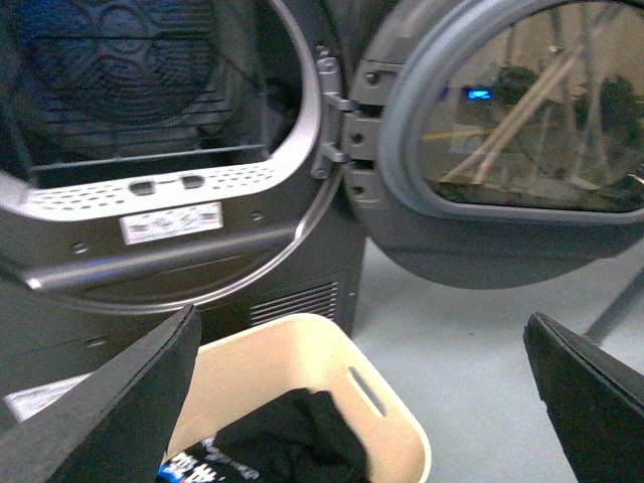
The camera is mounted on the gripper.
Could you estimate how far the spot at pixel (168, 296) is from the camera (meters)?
~0.521 meters
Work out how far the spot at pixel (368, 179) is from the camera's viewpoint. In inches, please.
~19.2 inches
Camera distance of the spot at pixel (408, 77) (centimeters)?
~40.6 centimeters
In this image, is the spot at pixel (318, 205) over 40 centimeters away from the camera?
Yes
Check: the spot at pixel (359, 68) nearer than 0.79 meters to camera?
Yes
